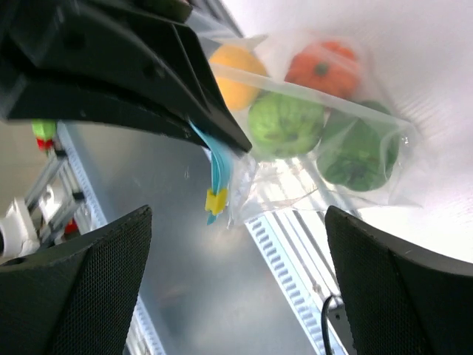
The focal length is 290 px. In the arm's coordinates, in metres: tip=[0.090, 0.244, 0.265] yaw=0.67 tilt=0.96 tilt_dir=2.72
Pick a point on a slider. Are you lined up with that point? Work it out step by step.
Slider: at (216, 200)
Spot straight below the gripper: (346, 180)
Gap right in the picture ≈ -0.025 m
Gap up in the picture ≈ 0.003 m
Picture right, in the arm's axes = (cos(yaw), sin(yaw)) = (cos(0.67), sin(0.67)) = (0.784, 0.621)
Picture up, in the arm's axes = (-sin(yaw), cos(yaw)) = (-0.621, 0.784)
Move = gap right * picture right + gap up * picture up = -0.025 * (0.784, 0.621) + 0.003 * (-0.621, 0.784) = (-0.021, -0.013) m
Goal = tip + move = (0.090, 0.244) + (-0.021, -0.013) = (0.069, 0.231) m
Length of the move = sqrt((-0.021)^2 + (-0.013)^2) = 0.025 m
Lined up (within 0.02 m)? 0.025 >= 0.02, so no
